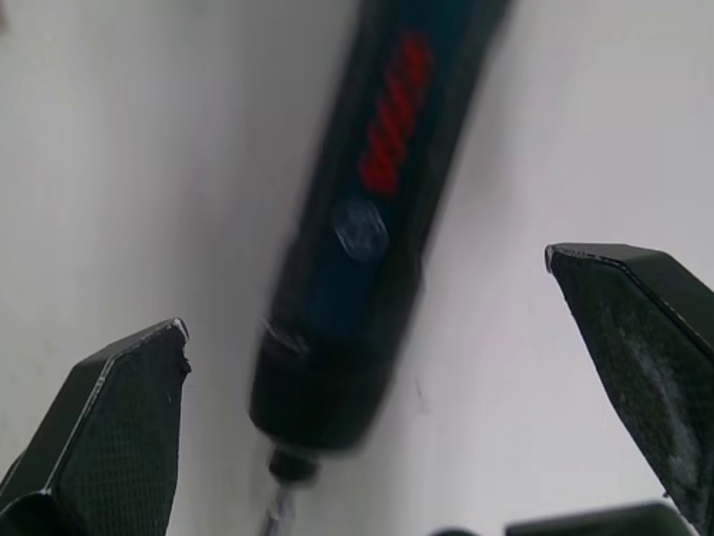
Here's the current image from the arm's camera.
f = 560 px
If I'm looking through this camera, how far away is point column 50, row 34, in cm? 16.5 cm
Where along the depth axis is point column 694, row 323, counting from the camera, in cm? 7.1 cm
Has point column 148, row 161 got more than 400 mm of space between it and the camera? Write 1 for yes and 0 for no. 0
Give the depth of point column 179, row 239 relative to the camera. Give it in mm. 166 mm
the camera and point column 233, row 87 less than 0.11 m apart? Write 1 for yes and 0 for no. 0
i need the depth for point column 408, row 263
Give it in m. 0.128 m
